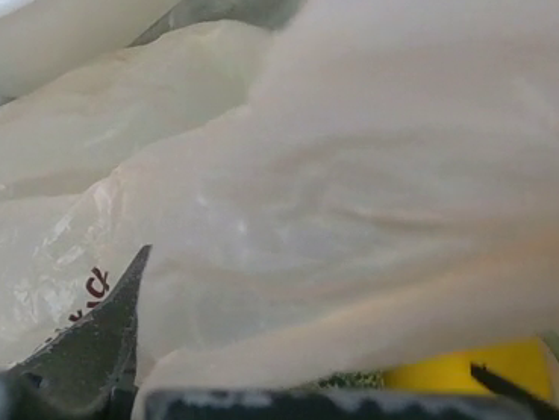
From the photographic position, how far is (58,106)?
11.11 inches

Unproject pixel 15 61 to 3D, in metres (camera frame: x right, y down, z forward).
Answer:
(-0.117, -0.066, 0.275)

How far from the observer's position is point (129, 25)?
316 mm

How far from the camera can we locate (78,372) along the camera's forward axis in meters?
0.078

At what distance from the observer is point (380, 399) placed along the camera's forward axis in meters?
0.035

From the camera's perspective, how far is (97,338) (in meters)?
0.090

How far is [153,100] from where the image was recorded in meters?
0.286

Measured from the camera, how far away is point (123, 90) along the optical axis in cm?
28.8

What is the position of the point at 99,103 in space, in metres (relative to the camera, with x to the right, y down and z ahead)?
(-0.081, -0.047, 0.283)

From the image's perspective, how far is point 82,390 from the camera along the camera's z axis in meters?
0.072

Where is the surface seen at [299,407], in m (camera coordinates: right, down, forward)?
(0.001, 0.010, 0.034)

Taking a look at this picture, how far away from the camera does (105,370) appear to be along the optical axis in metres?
0.079
